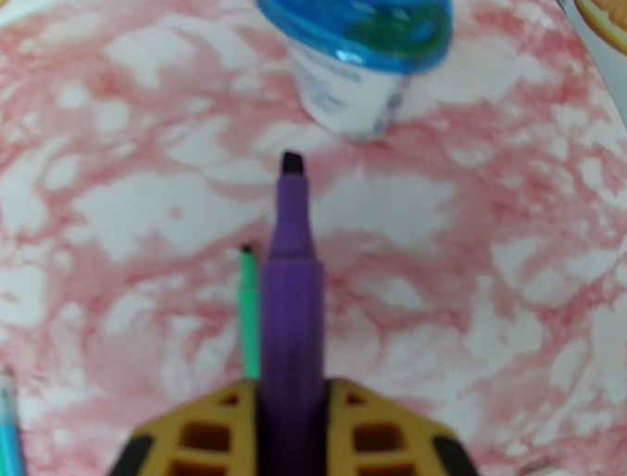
Question: At what distance from the camera does the spot at (226, 342) appear? (Unit: m) Format: JSON
Answer: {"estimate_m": 0.201}

Question: Of the uncapped purple marker at pixel (291, 258) and the blue-lidded container at pixel (356, 27), which one is farther from the camera? Format: JSON
Answer: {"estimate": "blue-lidded container"}

Question: What distance is the spot at (54, 34) from the camera at? (Unit: m) Format: JSON
Answer: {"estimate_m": 0.278}

Question: The spot at (415, 50) from the spot at (54, 34), distance? (Unit: m) Format: JSON
Answer: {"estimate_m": 0.356}

Question: What's the distance to the spot at (272, 347) from the camera position? (Unit: m) Format: JSON
Answer: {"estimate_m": 0.079}

Question: What's the camera's distance to the spot at (45, 448)? (Unit: m) Format: JSON
Answer: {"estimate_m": 0.173}

